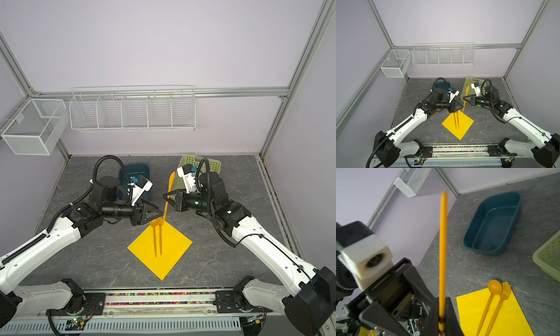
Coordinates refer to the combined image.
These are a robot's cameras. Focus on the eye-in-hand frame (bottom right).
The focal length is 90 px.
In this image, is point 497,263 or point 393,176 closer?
point 497,263

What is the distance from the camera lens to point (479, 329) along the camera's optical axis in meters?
0.312

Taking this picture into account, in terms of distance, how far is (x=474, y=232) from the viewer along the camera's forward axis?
17.88 inches

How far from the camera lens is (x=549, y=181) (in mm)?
358

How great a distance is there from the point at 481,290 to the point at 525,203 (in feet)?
1.153

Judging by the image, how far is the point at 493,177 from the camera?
518 millimetres

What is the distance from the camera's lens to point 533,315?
257 mm

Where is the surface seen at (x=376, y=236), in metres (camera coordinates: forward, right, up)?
(0.090, -0.073, 0.015)

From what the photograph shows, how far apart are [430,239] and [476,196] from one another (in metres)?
0.425

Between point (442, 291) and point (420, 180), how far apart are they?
55.9 centimetres

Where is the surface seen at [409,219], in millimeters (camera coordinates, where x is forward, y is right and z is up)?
(629, -266, 212)

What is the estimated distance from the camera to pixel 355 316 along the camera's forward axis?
4.54 inches

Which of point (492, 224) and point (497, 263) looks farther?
point (492, 224)

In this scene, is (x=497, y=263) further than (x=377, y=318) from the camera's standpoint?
Yes

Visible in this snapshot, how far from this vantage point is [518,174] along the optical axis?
1.475 ft

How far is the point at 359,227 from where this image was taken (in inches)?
3.40

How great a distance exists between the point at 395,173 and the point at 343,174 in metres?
0.240
